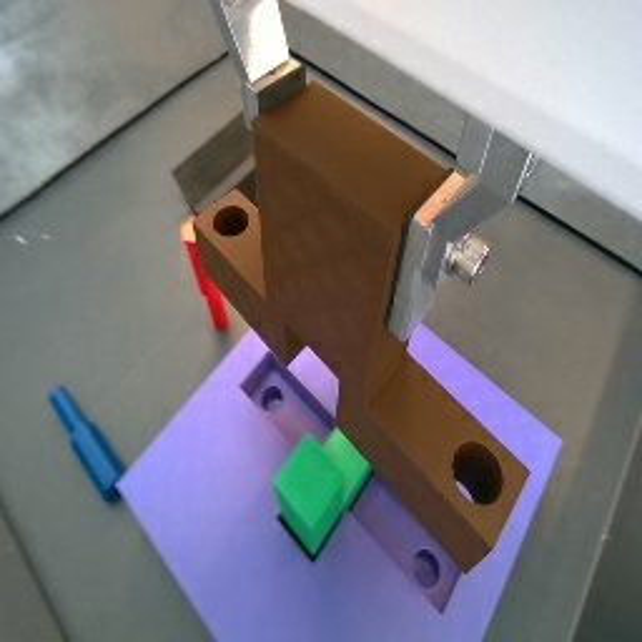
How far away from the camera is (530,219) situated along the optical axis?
1.472 feet

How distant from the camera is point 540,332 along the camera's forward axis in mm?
385

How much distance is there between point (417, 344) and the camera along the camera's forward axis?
1.054 feet

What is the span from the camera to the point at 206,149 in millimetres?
468

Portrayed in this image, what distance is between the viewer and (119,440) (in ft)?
1.144

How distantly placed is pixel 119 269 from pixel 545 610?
0.461 m

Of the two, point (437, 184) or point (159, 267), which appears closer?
point (437, 184)

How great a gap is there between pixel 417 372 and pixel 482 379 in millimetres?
149

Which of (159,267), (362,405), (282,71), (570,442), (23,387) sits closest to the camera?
(282,71)

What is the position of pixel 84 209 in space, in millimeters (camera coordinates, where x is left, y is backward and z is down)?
(282, -478, -106)

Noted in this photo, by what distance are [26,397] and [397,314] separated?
15.15 inches

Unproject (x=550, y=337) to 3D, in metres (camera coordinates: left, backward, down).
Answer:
(-0.233, -0.383, 0.010)

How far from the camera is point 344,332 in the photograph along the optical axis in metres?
0.157

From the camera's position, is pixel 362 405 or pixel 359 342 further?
pixel 362 405

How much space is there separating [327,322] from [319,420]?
16.3 centimetres

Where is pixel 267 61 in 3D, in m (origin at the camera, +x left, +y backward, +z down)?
(0.017, -0.144, -0.073)

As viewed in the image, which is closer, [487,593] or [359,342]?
[359,342]

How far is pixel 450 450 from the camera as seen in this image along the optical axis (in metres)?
0.165

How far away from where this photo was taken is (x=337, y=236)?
13.4cm

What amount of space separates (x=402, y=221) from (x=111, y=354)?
0.356 m

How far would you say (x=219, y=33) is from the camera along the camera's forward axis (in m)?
0.605

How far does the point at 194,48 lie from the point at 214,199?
0.238 m

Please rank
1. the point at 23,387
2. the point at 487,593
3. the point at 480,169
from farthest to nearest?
the point at 23,387
the point at 487,593
the point at 480,169
